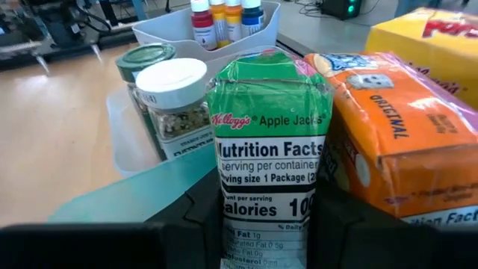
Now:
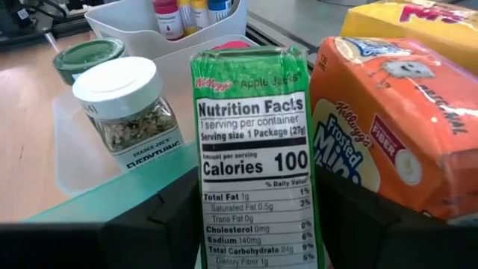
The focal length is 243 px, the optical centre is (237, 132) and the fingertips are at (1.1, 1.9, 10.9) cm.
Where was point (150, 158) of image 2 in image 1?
[194, 149]
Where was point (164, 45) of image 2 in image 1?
[202, 54]
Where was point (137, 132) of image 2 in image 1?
[186, 123]
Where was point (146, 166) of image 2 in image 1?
[190, 156]
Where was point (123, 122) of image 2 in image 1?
[175, 113]
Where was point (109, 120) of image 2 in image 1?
[164, 110]
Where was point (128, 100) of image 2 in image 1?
[183, 93]
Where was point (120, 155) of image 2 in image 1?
[169, 143]
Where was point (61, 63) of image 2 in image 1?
[124, 62]
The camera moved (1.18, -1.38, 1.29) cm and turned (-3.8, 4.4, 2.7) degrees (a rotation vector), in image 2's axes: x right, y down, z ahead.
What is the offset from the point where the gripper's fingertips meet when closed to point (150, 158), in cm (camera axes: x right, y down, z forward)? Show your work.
Match in image 1: (194, 149)
Lens distortion: small
With the camera's turn undone = (194, 149) rotated by (3.8, -4.4, -2.7) degrees = (175, 135)
Parallax in x = 175 − 150 = 25 px
Pixels from centre = 175 − 237 = -62 px
Depth = (focal length × move right − pixels from centre × move ahead) / parallax = (243 × 1.18 − (-62) × 1.29) / 25 = (286.74 − (-79.98)) / 25 = 366.72 / 25 = 14.7 cm
Right of the camera = (x − centre x) × depth / focal length = (150 − 237) × 14.7 / 243 = -5.3 cm
Down from the camera = (y − centre y) × depth / focal length = (158 − 132) × 14.7 / 243 = 1.6 cm
From the fingertips = (right, down, depth) − fingertips = (-5.3, 1.6, 14.7) − (1.1, 1.9, 10.9) = (-6.4, -0.3, 3.8) cm
Is that point where the fingertips would close? no
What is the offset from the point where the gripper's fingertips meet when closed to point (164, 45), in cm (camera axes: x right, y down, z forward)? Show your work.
Match in image 1: (202, 54)
Lens distortion: small
With the camera's turn undone = (202, 54) rotated by (3.8, -4.4, -2.7) degrees = (177, 37)
Parallax in x = 177 − 164 = 13 px
Pixels from centre = 177 − 237 = -60 px
Depth = (focal length × move right − pixels from centre × move ahead) / parallax = (243 × 1.18 − (-60) × 1.29) / 13 = (286.74 − (-77.4)) / 13 = 364.14 / 13 = 28.0 cm
Right of the camera = (x − centre x) × depth / focal length = (164 − 237) × 28.0 / 243 = -8.4 cm
Down from the camera = (y − centre y) × depth / focal length = (45 − 132) × 28.0 / 243 = -10.0 cm
From the fingertips = (right, down, depth) − fingertips = (-8.4, -10.0, 28.0) − (1.1, 1.9, 10.9) = (-9.5, -11.9, 17.1) cm
Is that point where the fingertips would close? no
